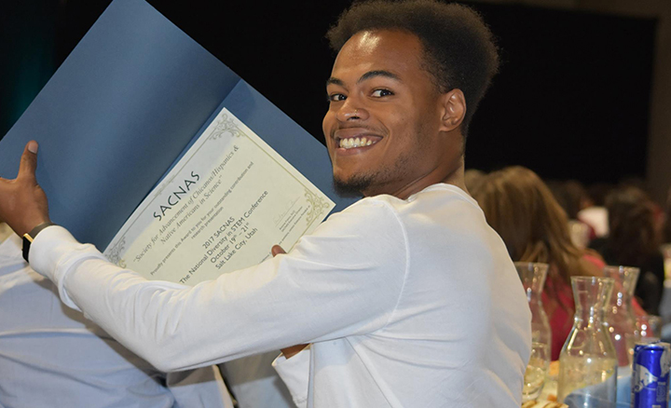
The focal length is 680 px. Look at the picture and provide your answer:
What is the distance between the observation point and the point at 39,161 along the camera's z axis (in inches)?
49.4

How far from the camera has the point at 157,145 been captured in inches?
52.7

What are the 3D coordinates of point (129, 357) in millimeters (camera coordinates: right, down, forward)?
(-442, 328, 1452)

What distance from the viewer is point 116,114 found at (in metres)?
1.28

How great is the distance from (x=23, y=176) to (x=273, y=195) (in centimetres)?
47

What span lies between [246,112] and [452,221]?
545 mm

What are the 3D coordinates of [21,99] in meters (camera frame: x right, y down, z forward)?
(-3.41, -1.14, 7.37)

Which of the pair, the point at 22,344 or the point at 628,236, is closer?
the point at 22,344

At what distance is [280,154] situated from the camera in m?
1.39

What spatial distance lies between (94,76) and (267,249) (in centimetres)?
46

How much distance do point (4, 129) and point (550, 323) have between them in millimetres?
6524

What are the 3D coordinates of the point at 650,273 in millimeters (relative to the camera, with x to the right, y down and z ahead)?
(1760, 387, 3792)

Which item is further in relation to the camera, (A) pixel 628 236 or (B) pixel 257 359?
(A) pixel 628 236

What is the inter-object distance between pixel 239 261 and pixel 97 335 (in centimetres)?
37

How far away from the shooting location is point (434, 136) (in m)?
1.22

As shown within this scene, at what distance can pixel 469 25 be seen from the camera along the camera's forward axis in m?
1.32

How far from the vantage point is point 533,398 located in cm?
157

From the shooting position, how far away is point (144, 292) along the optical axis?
1043 millimetres

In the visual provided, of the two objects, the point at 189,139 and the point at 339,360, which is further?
the point at 189,139

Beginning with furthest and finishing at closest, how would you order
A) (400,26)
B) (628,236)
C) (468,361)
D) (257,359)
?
(628,236)
(257,359)
(400,26)
(468,361)

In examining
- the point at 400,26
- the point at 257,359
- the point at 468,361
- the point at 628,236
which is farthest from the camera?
the point at 628,236

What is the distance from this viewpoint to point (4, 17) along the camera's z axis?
22.4ft

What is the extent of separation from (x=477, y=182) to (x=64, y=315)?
1849mm
